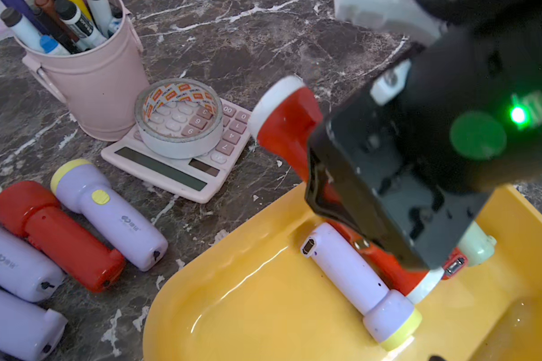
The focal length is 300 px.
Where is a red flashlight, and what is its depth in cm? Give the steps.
Location: (28, 210)
Opposite edges: (3, 191), (118, 277)
Apparent size = sqrt((118 - 3)**2 + (277 - 191)**2) = 144 px
True size ~ 12.5 cm
Depth = focal length * true size / apparent size = 300 * 12.5 / 144 = 26.0 cm
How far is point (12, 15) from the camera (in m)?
0.23
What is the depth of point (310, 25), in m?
0.46
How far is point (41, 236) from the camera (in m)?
0.27
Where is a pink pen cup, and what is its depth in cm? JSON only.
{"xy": [96, 80], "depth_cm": 27.9}
